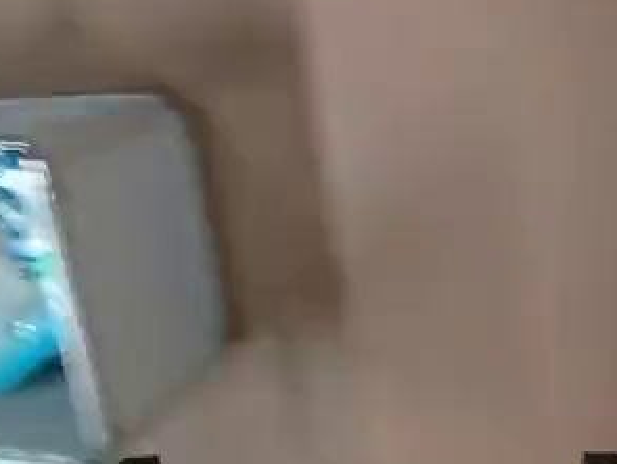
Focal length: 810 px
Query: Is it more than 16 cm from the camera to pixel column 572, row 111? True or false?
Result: True
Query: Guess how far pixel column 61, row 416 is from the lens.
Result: Roughly 43.9 cm
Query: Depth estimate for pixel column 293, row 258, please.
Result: Roughly 45.3 cm
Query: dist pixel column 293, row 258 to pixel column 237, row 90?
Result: Roughly 9.6 cm
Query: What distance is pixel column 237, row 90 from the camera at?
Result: Roughly 43.0 cm
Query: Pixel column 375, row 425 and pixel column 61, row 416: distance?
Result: Roughly 16.7 cm
